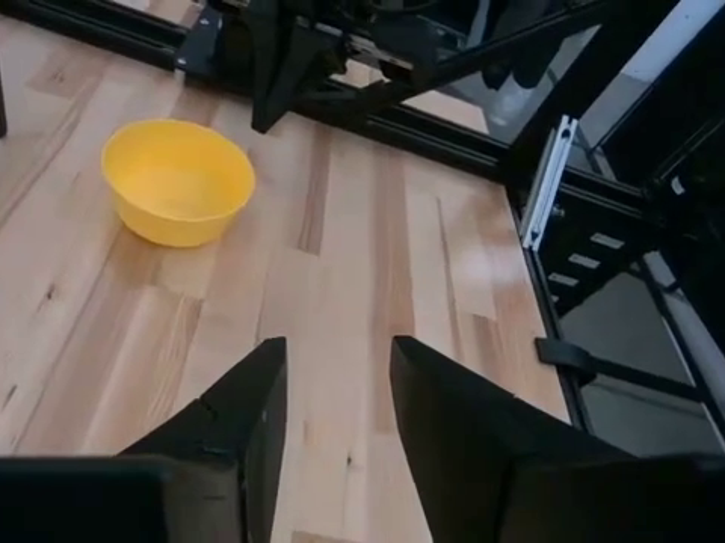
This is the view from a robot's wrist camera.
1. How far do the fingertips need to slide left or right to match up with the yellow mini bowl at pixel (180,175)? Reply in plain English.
118 mm left.
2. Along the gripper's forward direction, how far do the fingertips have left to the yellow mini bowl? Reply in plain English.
About 345 mm along the axis.
